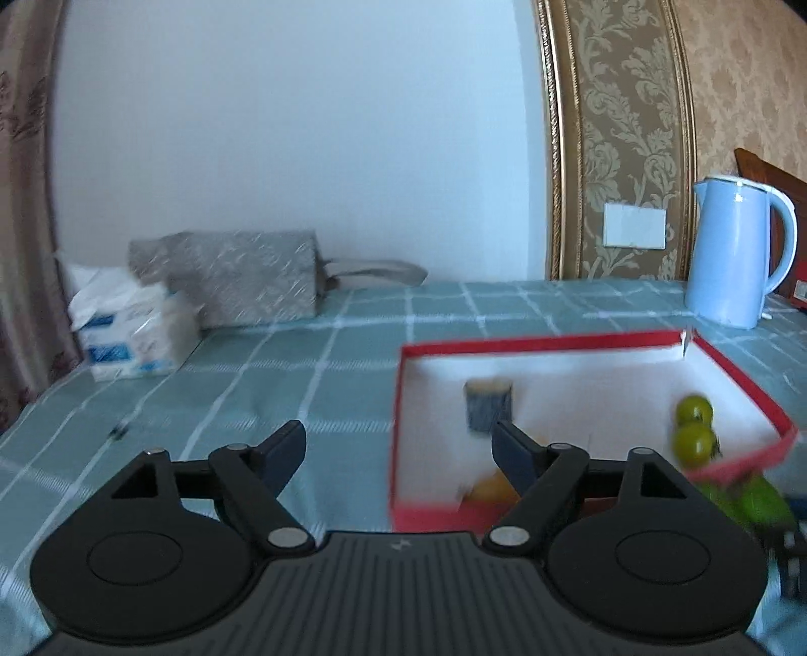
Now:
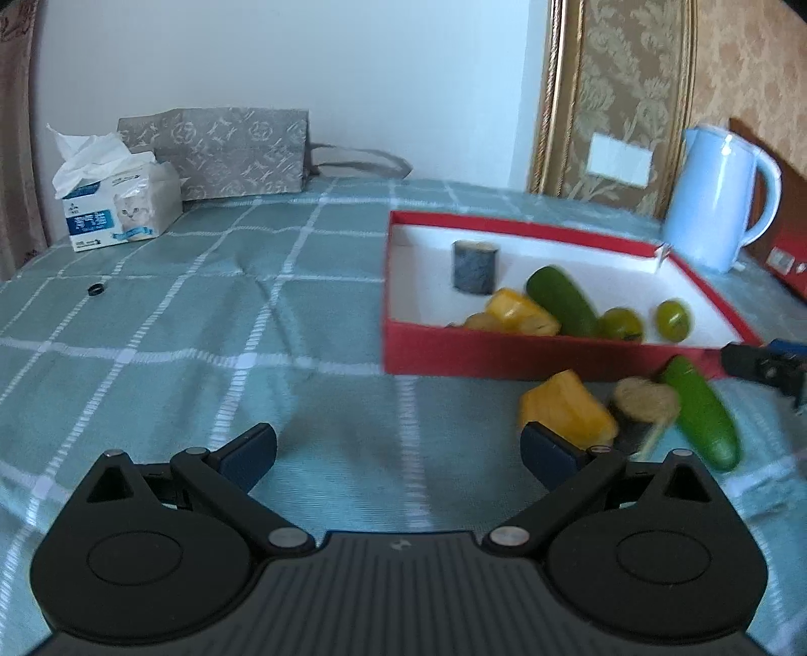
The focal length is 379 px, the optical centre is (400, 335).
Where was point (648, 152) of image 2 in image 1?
[662, 210]
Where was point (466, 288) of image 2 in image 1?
[482, 429]
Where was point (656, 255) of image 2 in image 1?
[680, 341]
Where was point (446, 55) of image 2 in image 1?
[448, 144]
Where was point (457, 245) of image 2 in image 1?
[469, 387]
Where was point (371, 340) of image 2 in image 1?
[385, 504]
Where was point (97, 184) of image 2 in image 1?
[112, 317]
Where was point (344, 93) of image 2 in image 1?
[353, 196]
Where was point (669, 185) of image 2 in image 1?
[687, 241]
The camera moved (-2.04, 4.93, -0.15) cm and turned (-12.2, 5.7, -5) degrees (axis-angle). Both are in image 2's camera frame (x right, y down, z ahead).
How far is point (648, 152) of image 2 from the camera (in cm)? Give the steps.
In image 1: (662, 210)
Lens distortion: too large to triangulate
Depth ≈ 64.1 cm
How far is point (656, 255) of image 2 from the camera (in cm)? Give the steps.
In image 1: (680, 341)
Lens distortion: too large to triangulate
Depth ≈ 35.1 cm
